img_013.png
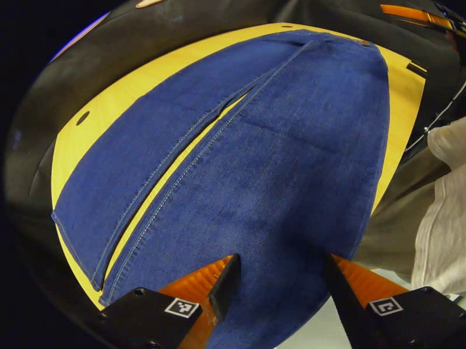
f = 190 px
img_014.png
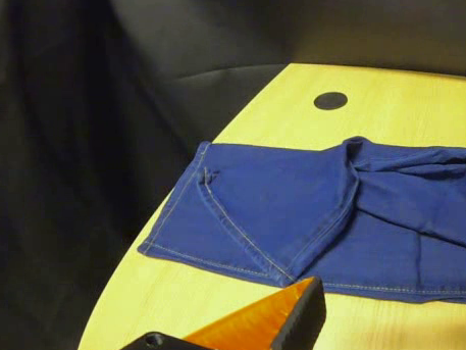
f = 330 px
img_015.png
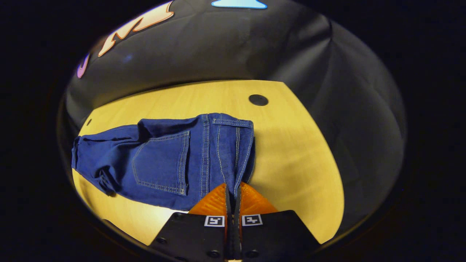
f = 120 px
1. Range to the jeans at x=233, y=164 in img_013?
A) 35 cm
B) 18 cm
B)
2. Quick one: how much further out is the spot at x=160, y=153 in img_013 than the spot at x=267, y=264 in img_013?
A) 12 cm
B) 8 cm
B)
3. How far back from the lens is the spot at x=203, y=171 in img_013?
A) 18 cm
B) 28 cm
A)
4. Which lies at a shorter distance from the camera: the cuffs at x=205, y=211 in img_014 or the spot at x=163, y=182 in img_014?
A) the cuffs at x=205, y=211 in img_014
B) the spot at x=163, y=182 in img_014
A)
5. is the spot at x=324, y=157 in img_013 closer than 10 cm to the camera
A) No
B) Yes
A)
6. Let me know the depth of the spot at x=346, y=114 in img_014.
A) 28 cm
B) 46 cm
B)
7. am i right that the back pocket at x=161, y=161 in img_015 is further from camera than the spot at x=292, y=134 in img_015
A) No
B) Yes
A)
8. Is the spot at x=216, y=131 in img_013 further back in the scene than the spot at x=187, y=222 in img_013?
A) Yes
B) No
A)
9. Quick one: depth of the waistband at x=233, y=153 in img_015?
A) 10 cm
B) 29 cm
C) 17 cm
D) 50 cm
C)
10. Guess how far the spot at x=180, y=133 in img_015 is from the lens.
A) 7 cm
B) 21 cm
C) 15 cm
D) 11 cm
B)
